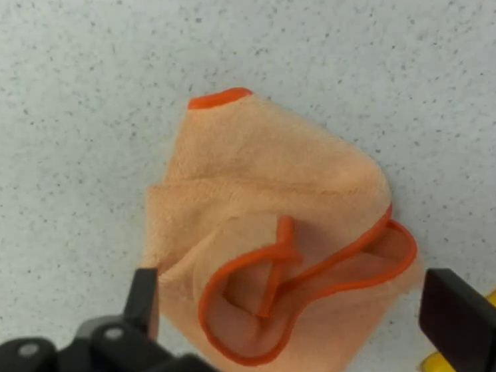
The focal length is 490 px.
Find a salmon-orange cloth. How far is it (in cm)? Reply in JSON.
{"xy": [279, 251], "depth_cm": 22.3}
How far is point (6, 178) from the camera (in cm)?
26.0
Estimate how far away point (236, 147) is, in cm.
23.9
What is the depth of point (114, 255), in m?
0.279
